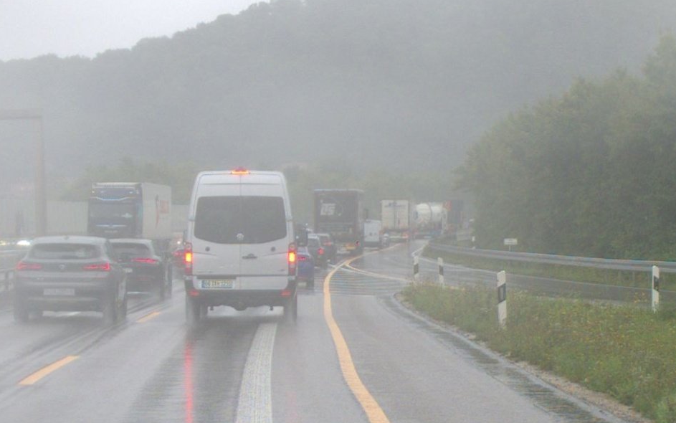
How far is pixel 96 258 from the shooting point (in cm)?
4215

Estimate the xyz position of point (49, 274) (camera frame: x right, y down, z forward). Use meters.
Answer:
(-4.93, 1.08, 41.92)

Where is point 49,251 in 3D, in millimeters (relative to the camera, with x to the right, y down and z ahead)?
(-4950, 682, 42089)

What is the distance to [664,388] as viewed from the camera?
22.5 meters

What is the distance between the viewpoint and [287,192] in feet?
138

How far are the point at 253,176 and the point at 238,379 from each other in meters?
3.46

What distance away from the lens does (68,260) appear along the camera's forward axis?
42063 mm

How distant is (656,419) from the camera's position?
68.4 feet

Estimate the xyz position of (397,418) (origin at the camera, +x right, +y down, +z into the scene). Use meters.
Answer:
(0.49, 1.68, 20.09)

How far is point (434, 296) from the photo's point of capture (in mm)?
55827

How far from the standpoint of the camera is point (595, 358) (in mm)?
27642

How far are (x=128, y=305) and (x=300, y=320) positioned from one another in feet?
9.87

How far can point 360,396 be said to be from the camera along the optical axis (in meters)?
23.1

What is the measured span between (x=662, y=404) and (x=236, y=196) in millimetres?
20563

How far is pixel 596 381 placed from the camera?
25933 millimetres
